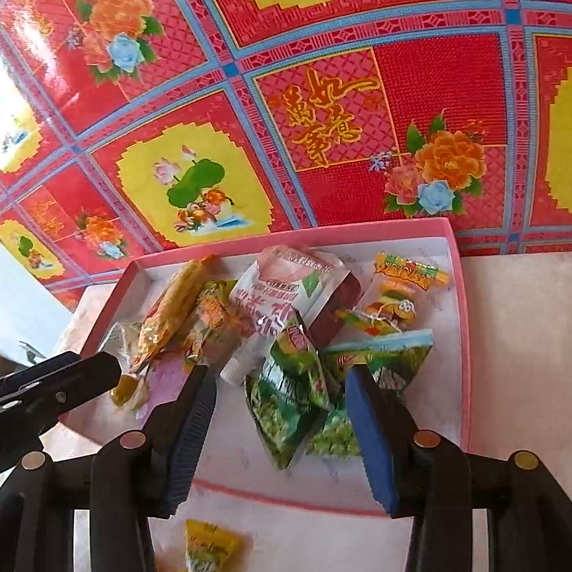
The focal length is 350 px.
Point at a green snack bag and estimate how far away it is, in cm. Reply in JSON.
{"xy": [286, 392], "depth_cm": 16.0}
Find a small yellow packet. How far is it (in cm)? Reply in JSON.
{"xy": [211, 545], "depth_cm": 14.1}
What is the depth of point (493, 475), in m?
0.063
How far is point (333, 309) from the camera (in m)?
0.203
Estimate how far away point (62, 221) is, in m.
0.297
